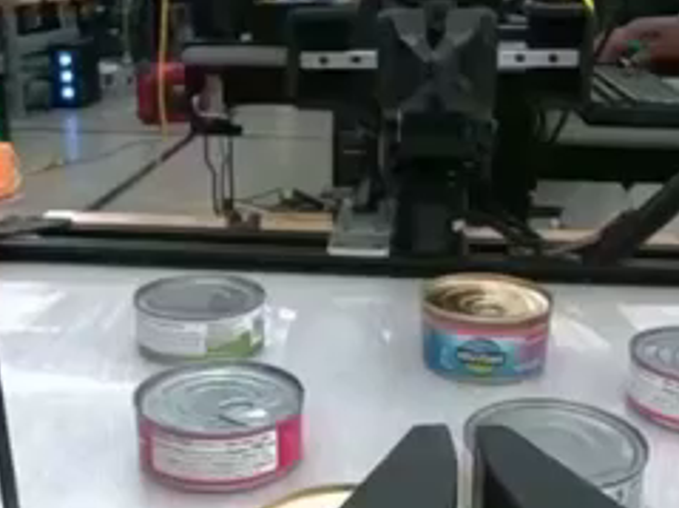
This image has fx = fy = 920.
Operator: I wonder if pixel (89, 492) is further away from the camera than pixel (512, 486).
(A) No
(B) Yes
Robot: (B)
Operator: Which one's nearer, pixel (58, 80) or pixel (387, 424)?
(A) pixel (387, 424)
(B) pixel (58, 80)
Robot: (A)
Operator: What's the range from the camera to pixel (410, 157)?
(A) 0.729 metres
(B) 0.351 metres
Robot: (A)
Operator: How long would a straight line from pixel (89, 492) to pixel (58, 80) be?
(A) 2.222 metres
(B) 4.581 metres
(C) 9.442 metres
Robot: (B)
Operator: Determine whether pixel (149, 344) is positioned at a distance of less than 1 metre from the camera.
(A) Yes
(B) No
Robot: (A)
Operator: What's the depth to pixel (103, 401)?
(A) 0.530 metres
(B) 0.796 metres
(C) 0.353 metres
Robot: (A)
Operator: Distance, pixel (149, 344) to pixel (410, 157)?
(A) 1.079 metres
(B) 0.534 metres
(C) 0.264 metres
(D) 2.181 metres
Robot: (C)
